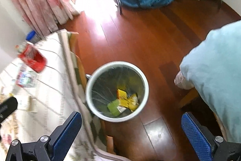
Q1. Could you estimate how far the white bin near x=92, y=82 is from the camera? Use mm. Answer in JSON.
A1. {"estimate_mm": 473}

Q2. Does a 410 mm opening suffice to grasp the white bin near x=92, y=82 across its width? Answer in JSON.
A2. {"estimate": true}

